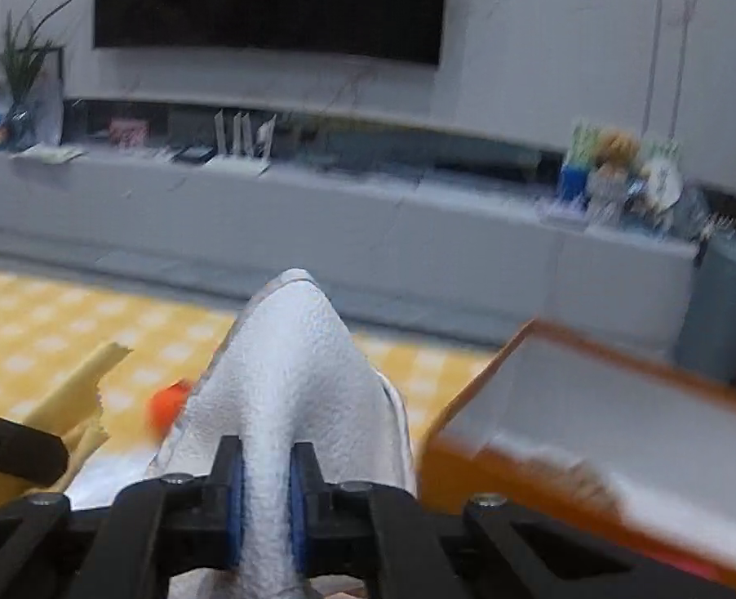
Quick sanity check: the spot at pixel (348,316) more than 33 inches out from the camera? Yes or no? yes
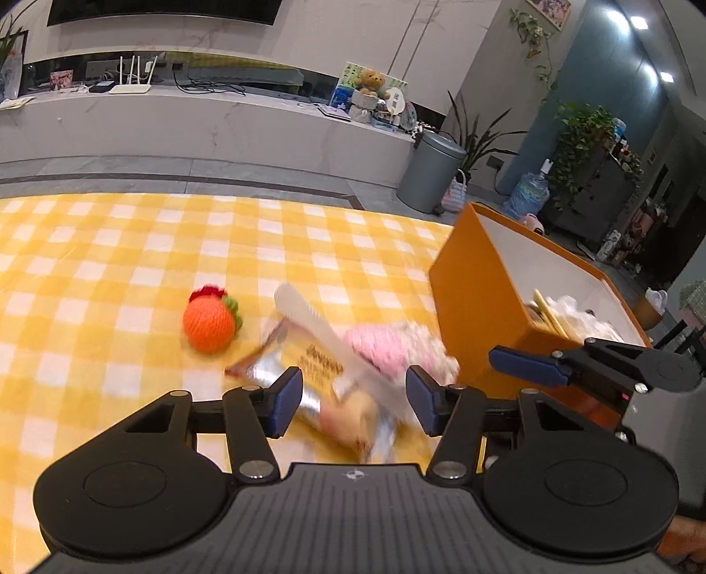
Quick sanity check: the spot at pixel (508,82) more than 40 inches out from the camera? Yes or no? yes
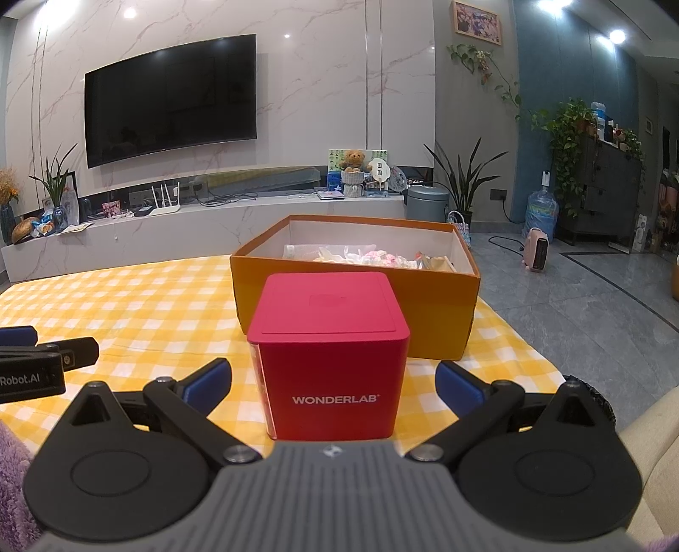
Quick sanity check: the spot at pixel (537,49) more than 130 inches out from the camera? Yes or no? no
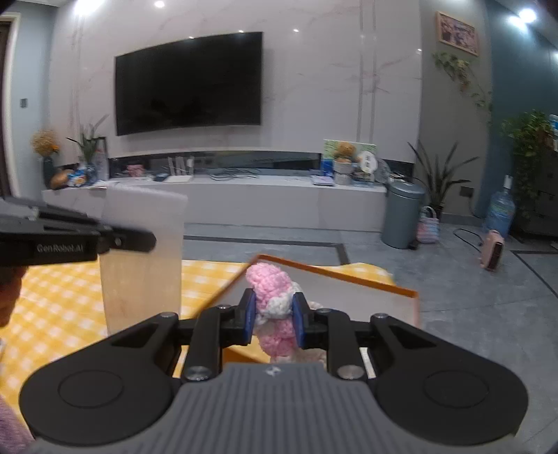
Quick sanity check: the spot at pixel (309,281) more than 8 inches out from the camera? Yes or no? yes
